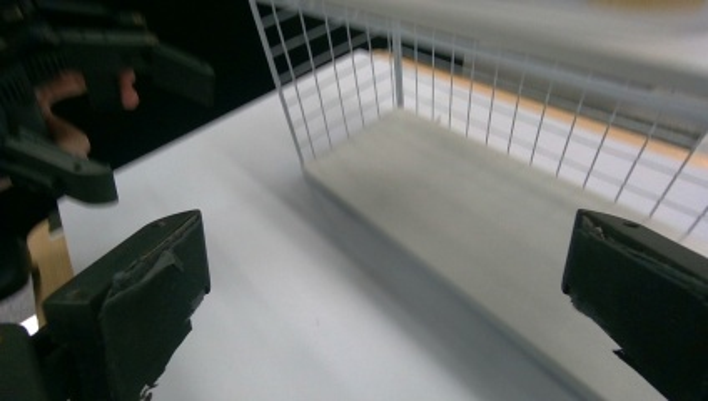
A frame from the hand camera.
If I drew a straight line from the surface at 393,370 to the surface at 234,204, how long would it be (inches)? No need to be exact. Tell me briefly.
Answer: Around 10 inches, point to point.
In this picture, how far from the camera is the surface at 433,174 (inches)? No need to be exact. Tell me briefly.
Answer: It's roughly 14 inches from the lens.
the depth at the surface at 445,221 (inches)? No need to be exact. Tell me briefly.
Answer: Around 12 inches.
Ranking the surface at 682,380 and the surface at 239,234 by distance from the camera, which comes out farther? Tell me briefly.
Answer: The surface at 239,234, by depth.
